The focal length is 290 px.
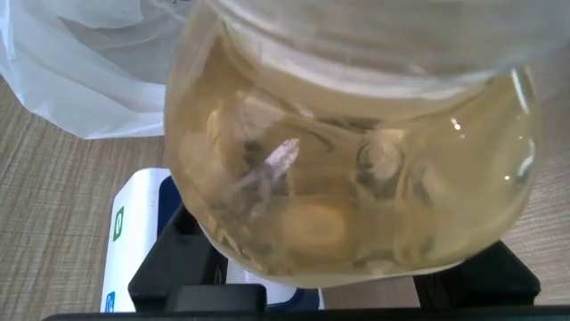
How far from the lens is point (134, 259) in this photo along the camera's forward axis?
130 millimetres

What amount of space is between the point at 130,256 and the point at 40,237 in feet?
0.18

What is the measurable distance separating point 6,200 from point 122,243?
2.55 inches

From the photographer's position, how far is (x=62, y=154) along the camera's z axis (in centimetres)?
17.1

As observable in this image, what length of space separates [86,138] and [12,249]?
70 mm

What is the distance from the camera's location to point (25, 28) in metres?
0.14

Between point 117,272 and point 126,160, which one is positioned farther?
point 126,160

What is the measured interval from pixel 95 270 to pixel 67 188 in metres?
0.05

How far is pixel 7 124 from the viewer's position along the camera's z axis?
0.16m

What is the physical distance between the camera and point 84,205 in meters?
0.17

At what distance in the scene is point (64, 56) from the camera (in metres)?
0.16

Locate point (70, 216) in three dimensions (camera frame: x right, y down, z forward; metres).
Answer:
(-0.119, 0.032, 0.160)

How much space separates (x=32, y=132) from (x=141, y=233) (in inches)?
3.97

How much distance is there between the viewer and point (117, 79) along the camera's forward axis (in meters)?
0.18

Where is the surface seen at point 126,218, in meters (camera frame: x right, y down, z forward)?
(-0.082, 0.031, 0.149)

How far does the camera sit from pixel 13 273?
0.14 metres

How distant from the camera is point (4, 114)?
16.3cm

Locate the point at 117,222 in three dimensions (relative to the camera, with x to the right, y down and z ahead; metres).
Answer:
(-0.092, 0.035, 0.157)

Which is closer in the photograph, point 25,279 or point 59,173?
point 25,279

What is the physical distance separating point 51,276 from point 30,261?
0.47 inches
